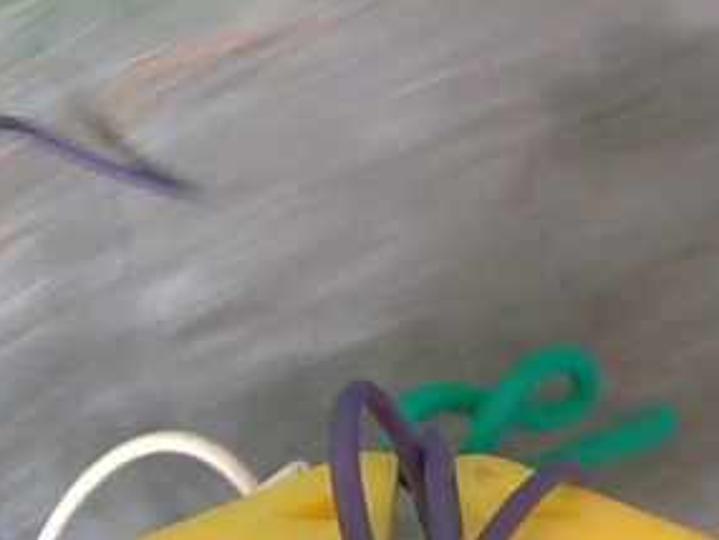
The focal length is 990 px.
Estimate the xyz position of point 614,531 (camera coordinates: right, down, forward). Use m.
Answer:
(0.020, 0.020, 0.077)

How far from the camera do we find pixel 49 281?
0.141 meters

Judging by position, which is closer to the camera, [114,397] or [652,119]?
[652,119]

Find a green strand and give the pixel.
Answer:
(533, 397)

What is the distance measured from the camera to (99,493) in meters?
0.143

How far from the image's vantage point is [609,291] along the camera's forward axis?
0.119 meters

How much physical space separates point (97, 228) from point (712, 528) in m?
0.088

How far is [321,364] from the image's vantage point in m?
0.131

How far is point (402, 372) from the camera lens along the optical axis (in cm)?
12.8

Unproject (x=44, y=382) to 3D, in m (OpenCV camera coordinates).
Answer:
(-0.044, 0.015, 0.144)

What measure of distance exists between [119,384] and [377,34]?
5.9cm

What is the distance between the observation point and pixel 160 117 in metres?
0.133

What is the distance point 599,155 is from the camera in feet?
0.383

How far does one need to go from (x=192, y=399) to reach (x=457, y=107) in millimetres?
53

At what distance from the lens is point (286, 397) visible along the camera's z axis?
0.133 metres

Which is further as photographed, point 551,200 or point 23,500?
point 23,500
